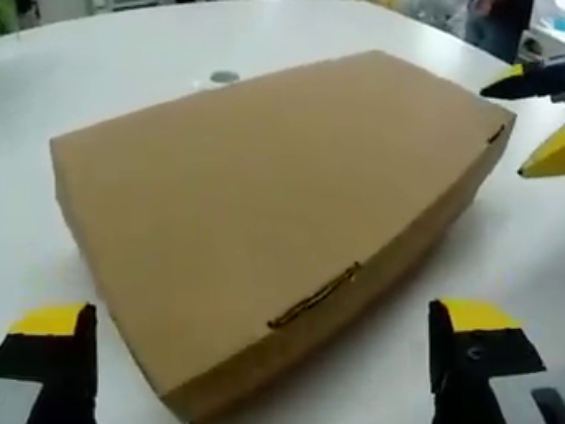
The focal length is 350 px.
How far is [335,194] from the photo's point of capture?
14.8 centimetres

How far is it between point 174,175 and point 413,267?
0.577 ft

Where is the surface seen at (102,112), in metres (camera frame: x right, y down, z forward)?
(-0.215, -0.112, 0.361)

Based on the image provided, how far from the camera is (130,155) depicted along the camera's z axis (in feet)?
0.504

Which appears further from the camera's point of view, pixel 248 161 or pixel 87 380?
pixel 248 161

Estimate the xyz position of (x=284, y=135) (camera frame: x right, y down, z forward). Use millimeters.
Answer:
(1, -39, 177)

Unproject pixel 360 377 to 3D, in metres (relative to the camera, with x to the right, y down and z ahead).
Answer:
(0.044, 0.095, 0.178)

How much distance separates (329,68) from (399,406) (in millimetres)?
238

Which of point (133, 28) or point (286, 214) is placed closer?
point (286, 214)

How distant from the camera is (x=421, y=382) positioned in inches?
6.86

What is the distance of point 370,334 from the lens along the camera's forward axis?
0.198 metres

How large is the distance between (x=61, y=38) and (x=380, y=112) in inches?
29.36

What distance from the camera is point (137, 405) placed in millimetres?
153

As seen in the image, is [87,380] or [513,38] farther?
[513,38]

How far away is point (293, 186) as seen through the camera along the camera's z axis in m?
0.149

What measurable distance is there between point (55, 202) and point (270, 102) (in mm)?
202

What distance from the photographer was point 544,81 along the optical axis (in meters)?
0.217

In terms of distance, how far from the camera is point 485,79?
1.790 feet

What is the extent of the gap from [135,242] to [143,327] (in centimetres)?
3.5

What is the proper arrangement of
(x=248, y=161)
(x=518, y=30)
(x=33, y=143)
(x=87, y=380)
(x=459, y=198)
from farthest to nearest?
(x=518, y=30)
(x=33, y=143)
(x=459, y=198)
(x=248, y=161)
(x=87, y=380)

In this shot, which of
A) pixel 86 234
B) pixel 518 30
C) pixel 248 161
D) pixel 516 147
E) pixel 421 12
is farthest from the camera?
pixel 421 12

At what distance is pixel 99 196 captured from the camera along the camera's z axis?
0.436 feet

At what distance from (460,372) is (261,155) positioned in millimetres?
125
